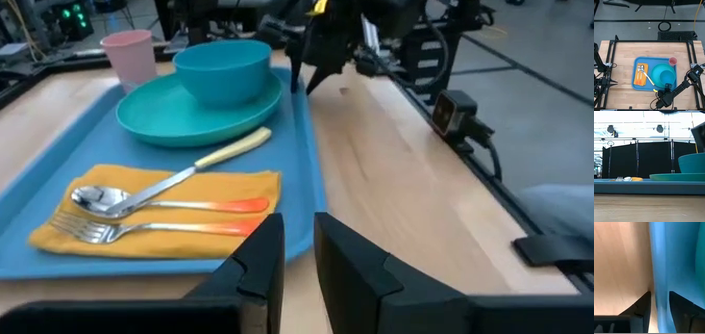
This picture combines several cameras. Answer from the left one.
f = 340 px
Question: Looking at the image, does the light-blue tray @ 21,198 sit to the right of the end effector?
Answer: no

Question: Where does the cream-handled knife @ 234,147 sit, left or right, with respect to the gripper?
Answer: left

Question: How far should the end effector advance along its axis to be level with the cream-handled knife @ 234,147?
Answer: 30.7 centimeters

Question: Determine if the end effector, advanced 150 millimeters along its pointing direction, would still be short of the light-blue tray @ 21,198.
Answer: yes

